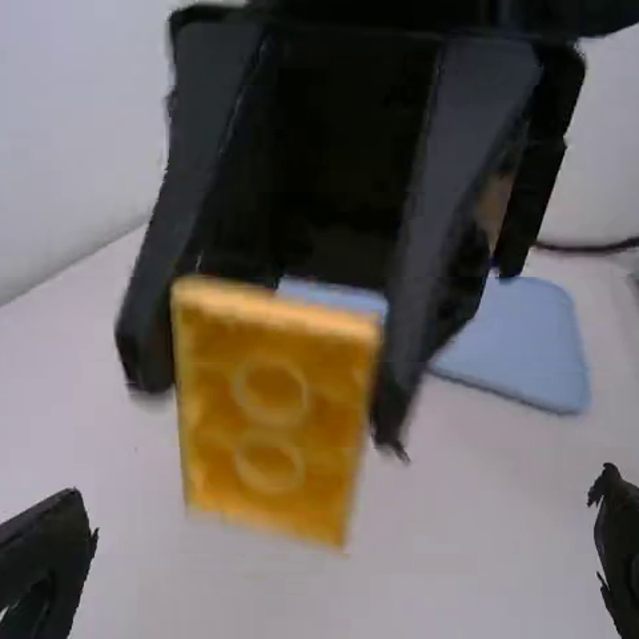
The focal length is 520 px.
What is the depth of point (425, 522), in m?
0.377
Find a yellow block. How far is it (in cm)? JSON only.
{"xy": [273, 420], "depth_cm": 7.6}
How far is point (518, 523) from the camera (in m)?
0.387
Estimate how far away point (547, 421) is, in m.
0.492
